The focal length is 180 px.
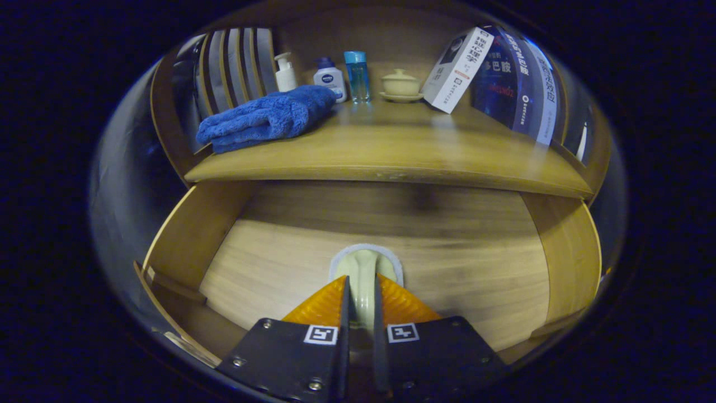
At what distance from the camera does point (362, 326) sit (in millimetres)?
96

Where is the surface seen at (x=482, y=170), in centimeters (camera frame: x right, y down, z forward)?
(8.6, -3.1, 10.9)

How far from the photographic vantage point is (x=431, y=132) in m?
0.16

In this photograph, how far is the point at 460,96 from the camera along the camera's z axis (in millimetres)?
189

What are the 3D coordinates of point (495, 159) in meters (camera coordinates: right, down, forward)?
(0.113, -0.049, 0.121)

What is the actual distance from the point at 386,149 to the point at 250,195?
0.28 m

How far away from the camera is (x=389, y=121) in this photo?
0.637 ft

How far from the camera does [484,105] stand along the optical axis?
9.28 inches

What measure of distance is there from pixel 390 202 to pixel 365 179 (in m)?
0.13

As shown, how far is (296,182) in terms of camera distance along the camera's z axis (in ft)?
1.01

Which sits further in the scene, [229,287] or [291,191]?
[291,191]

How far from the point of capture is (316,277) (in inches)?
7.14

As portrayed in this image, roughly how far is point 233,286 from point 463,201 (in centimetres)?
34.2

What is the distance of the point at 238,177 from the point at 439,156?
18.4 cm

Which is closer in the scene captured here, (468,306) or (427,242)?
(468,306)

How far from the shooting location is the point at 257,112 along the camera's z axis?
0.14 metres

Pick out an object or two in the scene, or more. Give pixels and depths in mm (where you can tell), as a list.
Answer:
- countertop [391,151]: 132 mm
- open drawer [191,235]

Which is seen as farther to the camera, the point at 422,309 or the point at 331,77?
the point at 331,77
